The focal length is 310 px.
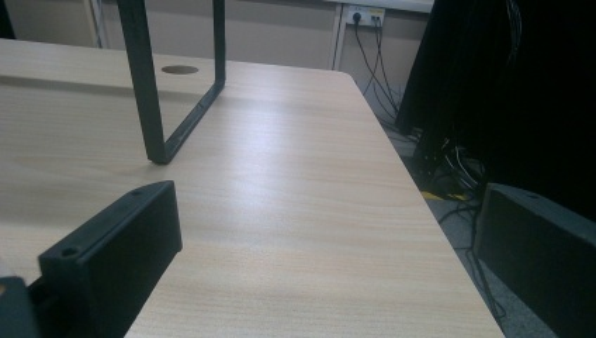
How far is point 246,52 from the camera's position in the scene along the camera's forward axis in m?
1.539

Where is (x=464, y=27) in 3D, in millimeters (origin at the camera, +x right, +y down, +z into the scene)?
(592, -501, 1079)

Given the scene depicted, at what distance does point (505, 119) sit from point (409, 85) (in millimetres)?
392

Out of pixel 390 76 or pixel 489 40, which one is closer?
pixel 489 40

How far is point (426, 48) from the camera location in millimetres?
1205

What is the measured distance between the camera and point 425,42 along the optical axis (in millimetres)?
1207

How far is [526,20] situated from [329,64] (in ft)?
2.683

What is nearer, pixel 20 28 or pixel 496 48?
pixel 496 48

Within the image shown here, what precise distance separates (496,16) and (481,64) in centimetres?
15.6

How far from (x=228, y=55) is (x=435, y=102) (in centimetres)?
100.9

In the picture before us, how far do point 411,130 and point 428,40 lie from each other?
37.2 cm

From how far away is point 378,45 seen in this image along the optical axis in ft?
4.902

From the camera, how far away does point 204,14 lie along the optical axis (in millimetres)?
1461

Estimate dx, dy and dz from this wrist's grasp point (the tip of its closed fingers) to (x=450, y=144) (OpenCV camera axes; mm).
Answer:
(611, -107, 1125)

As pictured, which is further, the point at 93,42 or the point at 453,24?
the point at 93,42

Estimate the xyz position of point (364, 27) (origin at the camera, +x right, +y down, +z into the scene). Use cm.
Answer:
(32.1, -67.4, 145.6)

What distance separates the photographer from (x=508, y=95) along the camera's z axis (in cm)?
104.2

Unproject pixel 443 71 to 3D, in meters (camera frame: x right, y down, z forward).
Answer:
(0.578, -0.388, 1.209)

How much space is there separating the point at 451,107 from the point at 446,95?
0.180ft

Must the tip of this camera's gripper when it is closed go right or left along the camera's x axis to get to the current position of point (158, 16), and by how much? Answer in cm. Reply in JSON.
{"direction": "left", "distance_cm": 68.1}

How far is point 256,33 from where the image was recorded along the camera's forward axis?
149.4cm

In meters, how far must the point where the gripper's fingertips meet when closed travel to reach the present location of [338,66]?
1.546

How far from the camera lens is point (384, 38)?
4.852 ft

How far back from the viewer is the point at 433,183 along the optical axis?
4.153 ft
